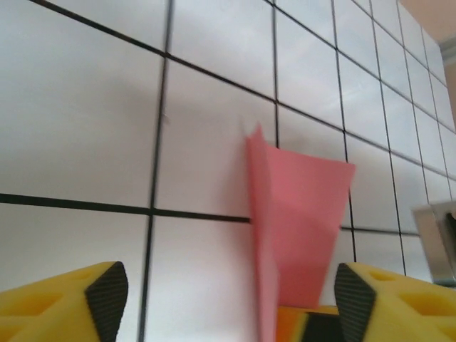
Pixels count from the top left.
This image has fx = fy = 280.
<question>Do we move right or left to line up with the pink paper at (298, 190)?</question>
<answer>The answer is right.</answer>
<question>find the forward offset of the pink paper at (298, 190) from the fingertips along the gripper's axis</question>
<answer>Roughly 11.9 cm ahead of the tips.</answer>
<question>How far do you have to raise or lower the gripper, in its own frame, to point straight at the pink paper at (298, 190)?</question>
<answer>It's 3.6 cm down.</answer>
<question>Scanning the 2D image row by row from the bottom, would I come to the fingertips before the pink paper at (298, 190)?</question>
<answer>Yes.</answer>
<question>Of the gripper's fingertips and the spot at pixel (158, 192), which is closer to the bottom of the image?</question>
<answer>The gripper's fingertips are nearer the bottom of the image than the spot at pixel (158, 192).</answer>
